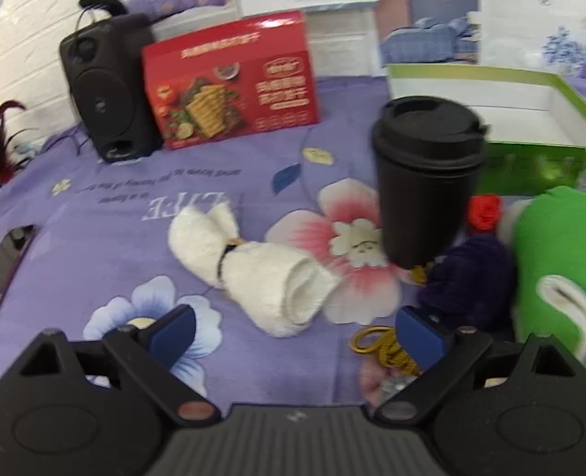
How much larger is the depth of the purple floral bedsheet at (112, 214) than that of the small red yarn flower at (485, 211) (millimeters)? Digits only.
119
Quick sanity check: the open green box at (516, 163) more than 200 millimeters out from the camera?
yes
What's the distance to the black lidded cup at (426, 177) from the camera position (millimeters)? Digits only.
202
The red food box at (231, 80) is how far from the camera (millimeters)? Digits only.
422
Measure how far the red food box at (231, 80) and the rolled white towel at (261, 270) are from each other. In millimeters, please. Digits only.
307
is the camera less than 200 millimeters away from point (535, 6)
no
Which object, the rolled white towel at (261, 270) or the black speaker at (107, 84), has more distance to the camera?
black speaker
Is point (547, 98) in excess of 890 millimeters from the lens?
no
